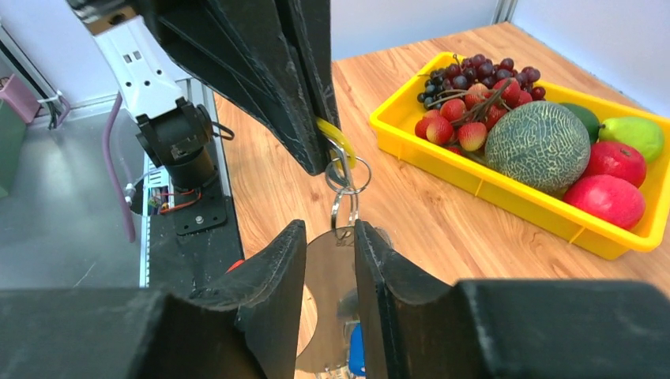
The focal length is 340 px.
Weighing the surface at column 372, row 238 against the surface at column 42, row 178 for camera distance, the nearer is the surface at column 372, row 238.
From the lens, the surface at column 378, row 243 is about 112 mm away.
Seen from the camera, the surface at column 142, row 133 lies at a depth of 397 mm.
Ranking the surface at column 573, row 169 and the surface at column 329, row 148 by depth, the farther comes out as the surface at column 573, row 169.
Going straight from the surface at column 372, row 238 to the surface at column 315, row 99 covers 52 mm.
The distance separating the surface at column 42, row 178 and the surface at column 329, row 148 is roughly 636 mm.
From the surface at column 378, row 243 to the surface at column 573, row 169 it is 393 mm.
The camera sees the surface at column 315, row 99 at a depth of 119 mm.
